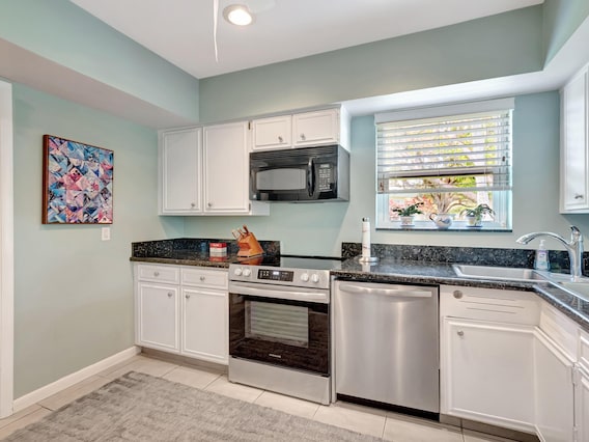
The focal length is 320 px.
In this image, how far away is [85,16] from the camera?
6.35ft

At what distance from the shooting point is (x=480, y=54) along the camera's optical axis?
2.03 m

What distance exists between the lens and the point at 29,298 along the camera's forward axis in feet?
7.00

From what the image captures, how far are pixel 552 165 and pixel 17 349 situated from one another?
3.88 m

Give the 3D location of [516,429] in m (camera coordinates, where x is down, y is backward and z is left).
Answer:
(1.14, -1.75, -1.22)

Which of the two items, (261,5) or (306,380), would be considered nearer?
(261,5)

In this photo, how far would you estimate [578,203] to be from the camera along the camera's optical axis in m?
1.96

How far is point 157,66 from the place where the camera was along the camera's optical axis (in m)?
2.48

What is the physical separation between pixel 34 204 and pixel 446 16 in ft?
9.89

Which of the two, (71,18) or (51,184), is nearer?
(71,18)

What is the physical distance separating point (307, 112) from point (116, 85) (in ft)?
4.54

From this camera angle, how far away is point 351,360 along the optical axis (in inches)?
83.1

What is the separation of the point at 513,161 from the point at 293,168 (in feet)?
5.37

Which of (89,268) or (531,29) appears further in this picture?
(89,268)

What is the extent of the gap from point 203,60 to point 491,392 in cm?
304

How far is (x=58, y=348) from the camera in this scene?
2.31 meters

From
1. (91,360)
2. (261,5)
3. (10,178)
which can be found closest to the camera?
(261,5)

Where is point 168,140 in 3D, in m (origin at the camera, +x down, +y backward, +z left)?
(-0.80, -3.13, 1.26)

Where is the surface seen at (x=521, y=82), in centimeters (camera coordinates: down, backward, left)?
(-92, -210, -150)

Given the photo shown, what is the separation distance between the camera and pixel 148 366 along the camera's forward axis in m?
2.72

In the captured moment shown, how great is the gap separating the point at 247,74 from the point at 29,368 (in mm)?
2734

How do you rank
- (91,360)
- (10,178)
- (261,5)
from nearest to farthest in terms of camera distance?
(261,5)
(10,178)
(91,360)

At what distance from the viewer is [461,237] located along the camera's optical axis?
8.10 feet
